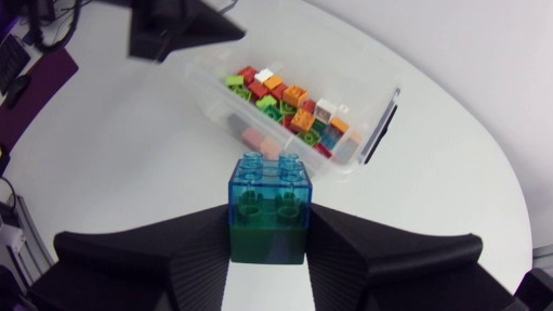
Q: In terms of depth, which comes first from the camera: the container at [374, 133] or the spot at [430, 140]?
A: container at [374, 133]
Q: is the spot at [299, 233] more distant from the lens than the spot at [407, 214]
Write 1 for yes and 0 for no.
A: 0
Q: From where the camera sits, does the spot at [267, 180] lie nearer than the spot at [369, 80]? Write 1 for yes and 0 for no.
A: 1
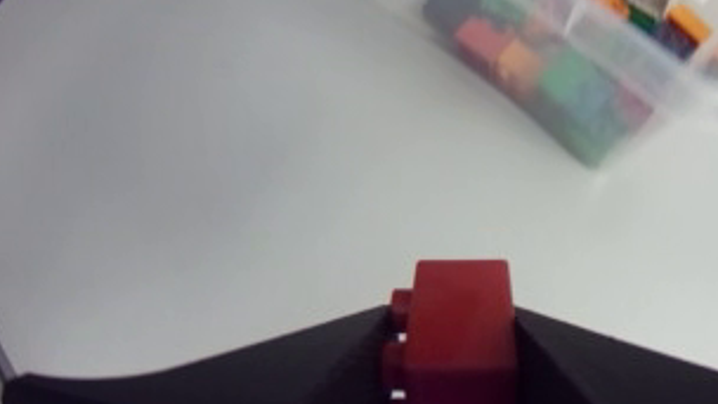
Q: In terms of depth, which comes first from the camera: the red brick at [457, 365] or the spot at [119, 114]?
A: red brick at [457, 365]
Q: is the spot at [386, 161] more distant from the lens than the spot at [145, 74]
Write 1 for yes and 0 for no.
A: 0
Q: From where the camera sits, does the spot at [322, 298] lie nearer than the spot at [119, 161]? Write 1 for yes and 0 for no.
A: 1
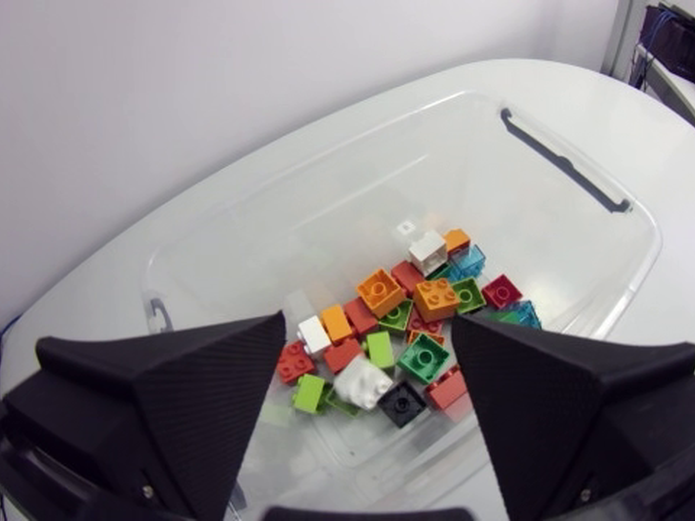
Q: In terms of depth, which comes first from the camera: the bricks at [423, 358] or the container at [555, 190]?
A: container
Q: is the spot at [161, 152] more distant from the lens than the spot at [391, 248]
Write 1 for yes and 0 for no.
A: 1
Q: From where the camera sits, does the spot at [242, 489] lie nearer than the spot at [362, 414]? Write 1 for yes and 0 for no.
A: 1
